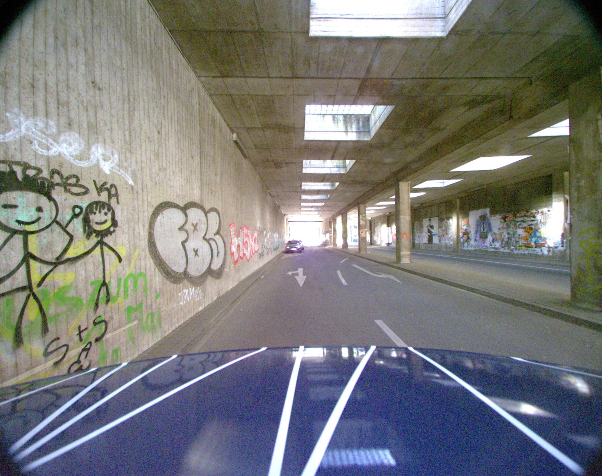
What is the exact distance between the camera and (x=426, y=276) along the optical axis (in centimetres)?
773

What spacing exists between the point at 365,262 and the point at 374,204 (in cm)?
1029

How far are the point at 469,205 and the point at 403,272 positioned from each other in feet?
40.8

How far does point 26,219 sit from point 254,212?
28.1ft

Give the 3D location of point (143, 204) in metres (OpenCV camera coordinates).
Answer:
(-2.17, -0.48, 2.89)

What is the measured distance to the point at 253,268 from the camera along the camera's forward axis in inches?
374

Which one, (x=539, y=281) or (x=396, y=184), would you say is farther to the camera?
(x=396, y=184)

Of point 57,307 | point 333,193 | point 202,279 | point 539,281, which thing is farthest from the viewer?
point 333,193

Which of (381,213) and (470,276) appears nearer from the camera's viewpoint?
(470,276)

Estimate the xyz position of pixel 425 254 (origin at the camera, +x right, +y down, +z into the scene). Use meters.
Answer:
(10.53, 1.24, 18.10)

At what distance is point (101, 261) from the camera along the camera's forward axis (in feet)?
7.48

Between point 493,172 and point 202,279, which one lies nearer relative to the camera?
point 202,279

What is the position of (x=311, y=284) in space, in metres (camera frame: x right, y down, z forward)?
(0.33, 1.59, 7.59)

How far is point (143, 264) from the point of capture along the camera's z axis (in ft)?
9.50

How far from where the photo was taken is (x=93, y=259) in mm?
2197

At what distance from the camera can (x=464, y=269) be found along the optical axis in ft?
32.1

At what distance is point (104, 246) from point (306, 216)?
31.8 meters

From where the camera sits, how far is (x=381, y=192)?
501 inches

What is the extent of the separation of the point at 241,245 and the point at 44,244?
589cm

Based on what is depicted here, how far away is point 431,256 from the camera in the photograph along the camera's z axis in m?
16.5

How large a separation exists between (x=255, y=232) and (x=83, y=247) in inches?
322

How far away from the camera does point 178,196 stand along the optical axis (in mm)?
3748

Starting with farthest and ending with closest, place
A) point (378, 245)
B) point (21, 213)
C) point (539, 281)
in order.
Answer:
1. point (378, 245)
2. point (539, 281)
3. point (21, 213)
